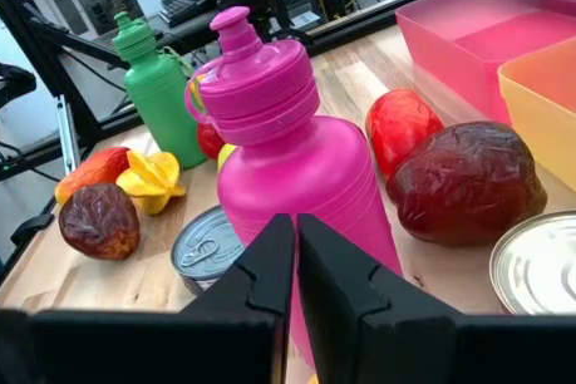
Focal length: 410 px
[request] How far must the end effector travel sideways and vertically to aim directly at the silver can seen at 575,261? (in millimeters)
[reply] right: 144 mm; down: 59 mm
[request] Do we move right or left to line up with the dark red fruit seen at 466,183?
[reply] right
[request] I need the approach-axis distance from the fingertips to the silver can seen at 575,261. (in millimeters)
[reply] approximately 70 mm
